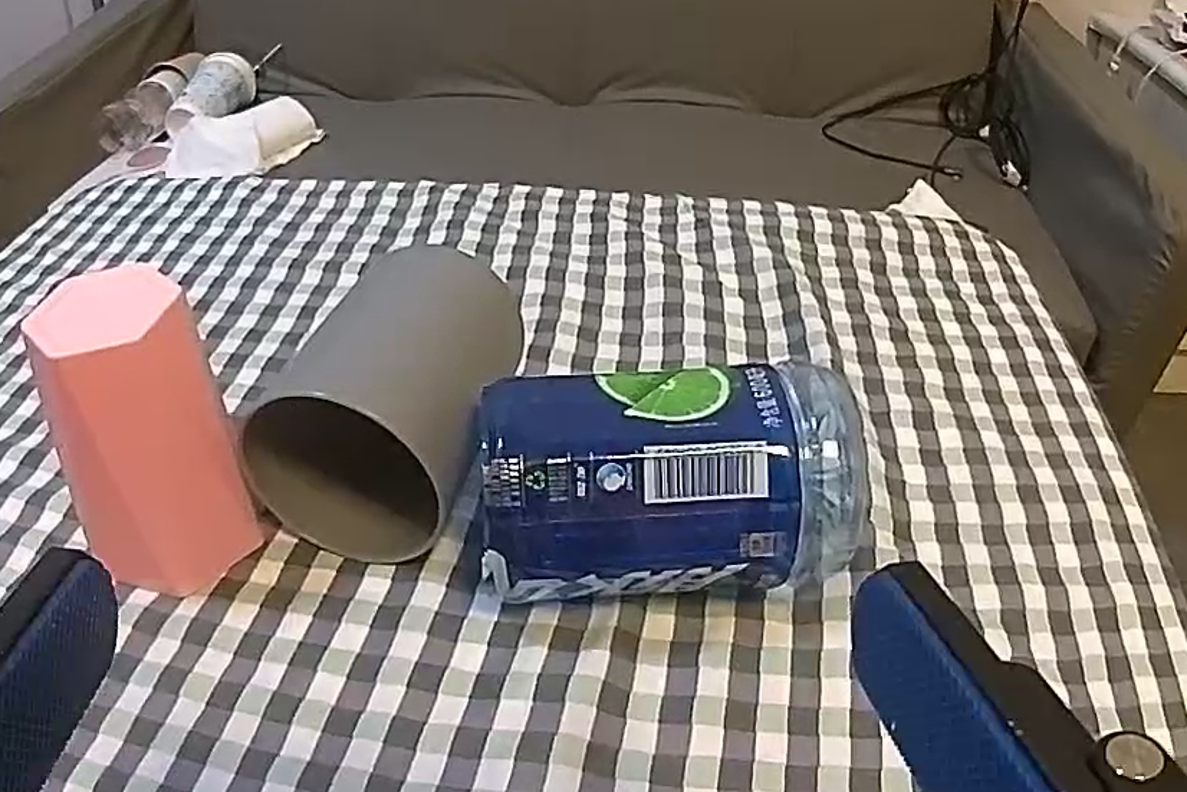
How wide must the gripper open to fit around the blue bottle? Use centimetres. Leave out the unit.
6.5
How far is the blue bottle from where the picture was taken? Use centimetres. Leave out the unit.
23.7
